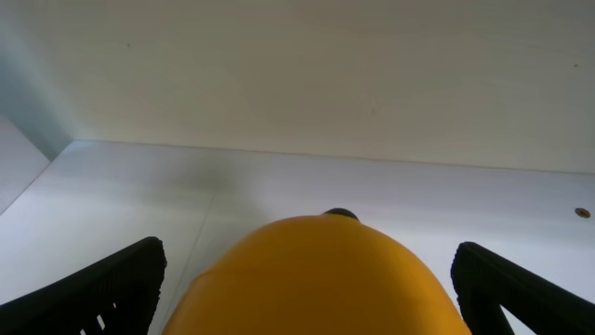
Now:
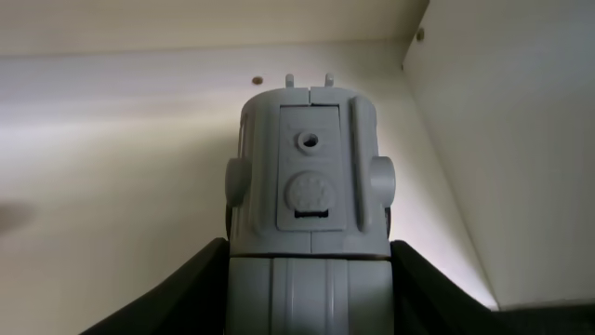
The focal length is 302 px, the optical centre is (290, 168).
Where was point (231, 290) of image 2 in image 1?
on the gripper
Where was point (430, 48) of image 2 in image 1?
out of view
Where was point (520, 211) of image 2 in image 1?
out of view
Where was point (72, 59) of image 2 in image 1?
[391, 163]
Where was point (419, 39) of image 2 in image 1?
out of view
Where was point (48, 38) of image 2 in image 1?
[382, 146]
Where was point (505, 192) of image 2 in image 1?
out of view
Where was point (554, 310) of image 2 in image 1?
out of view
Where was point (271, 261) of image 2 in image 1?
moved
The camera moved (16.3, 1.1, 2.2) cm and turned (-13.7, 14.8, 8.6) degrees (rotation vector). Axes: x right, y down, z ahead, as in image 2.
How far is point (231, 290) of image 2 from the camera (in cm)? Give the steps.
Match in image 1: it moves with the camera, so can't triangulate
Depth ≈ 7.3 cm
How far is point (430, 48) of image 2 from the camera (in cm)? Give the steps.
Match in image 1: out of view, so can't triangulate
Depth ≈ 18.8 cm
